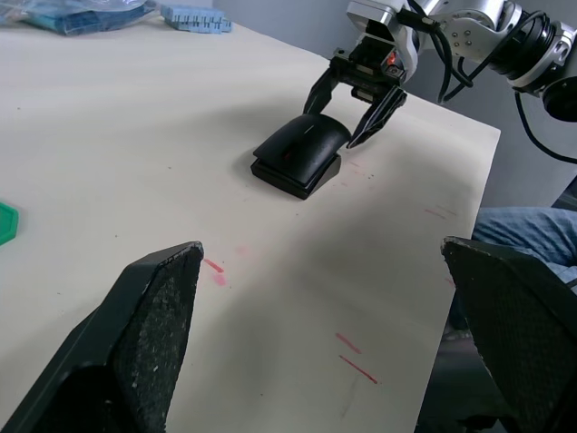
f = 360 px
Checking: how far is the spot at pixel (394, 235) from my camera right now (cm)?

approximately 28.2 centimeters

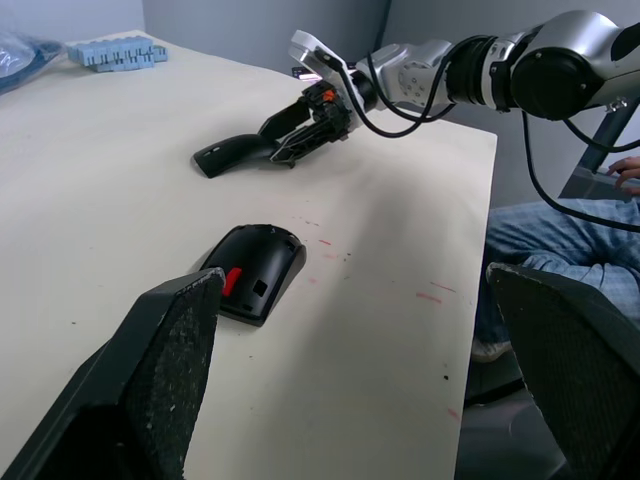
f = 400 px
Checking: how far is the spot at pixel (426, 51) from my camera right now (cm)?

approximately 39.7 centimeters

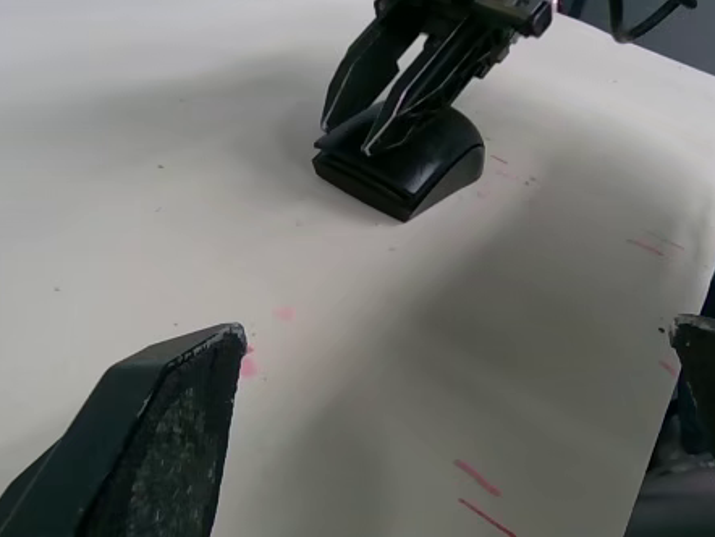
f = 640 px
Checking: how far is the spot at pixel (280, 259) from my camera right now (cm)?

approximately 24.6 centimeters

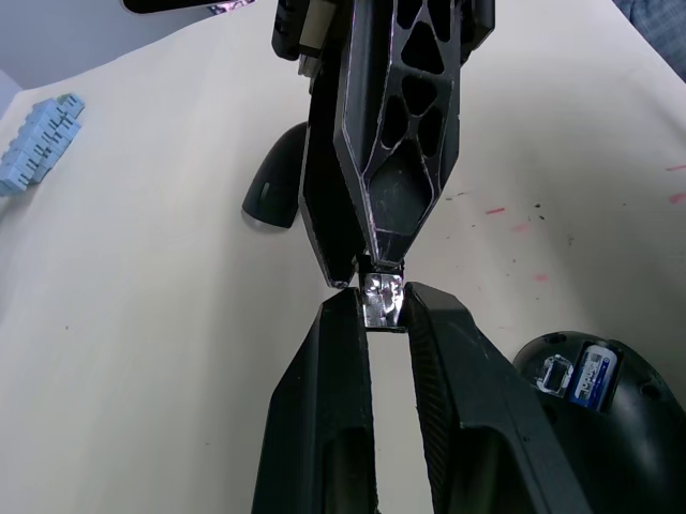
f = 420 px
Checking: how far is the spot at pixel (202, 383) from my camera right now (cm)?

approximately 26.1 centimeters

